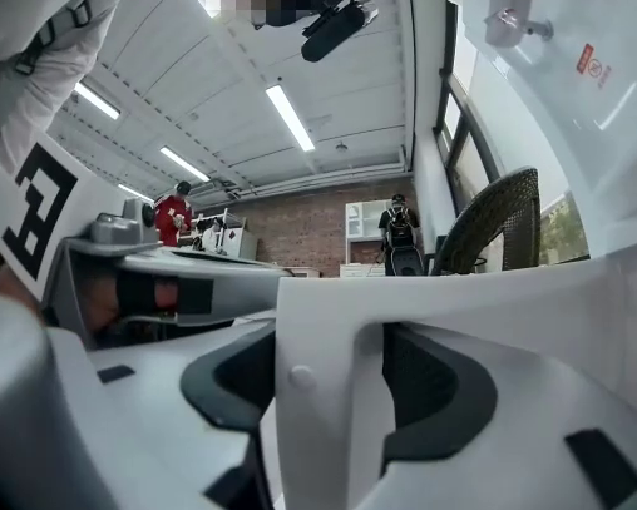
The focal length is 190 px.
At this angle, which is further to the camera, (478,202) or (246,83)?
(246,83)

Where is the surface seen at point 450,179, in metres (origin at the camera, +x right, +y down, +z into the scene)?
(1.584, -0.881, 1.844)

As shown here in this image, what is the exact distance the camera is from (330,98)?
2.06 metres

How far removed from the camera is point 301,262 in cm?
367.5

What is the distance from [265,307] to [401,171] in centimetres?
359.7

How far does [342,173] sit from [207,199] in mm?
3820

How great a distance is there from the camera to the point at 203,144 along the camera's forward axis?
3030 millimetres

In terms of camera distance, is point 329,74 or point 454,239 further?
point 329,74

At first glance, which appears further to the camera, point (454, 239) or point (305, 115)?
point (305, 115)

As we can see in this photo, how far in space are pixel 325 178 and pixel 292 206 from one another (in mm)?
969

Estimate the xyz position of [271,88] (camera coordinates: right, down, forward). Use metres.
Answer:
(-0.583, -1.863, 1.665)

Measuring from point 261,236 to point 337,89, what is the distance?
3218 mm

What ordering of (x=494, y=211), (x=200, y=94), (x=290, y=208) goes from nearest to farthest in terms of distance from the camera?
(x=494, y=211), (x=200, y=94), (x=290, y=208)

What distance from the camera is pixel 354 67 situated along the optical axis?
1.57 m

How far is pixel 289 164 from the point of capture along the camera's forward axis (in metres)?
3.64

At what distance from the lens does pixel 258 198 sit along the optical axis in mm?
4440

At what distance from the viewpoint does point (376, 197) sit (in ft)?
10.85

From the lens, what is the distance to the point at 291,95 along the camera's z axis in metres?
2.06

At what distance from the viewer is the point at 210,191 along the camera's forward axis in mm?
4280

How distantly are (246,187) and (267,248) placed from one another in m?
1.64

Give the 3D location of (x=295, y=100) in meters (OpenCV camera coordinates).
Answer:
(-0.370, -2.120, 2.140)

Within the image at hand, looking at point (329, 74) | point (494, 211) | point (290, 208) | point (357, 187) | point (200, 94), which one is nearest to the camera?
point (494, 211)

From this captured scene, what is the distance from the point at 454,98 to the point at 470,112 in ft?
0.90
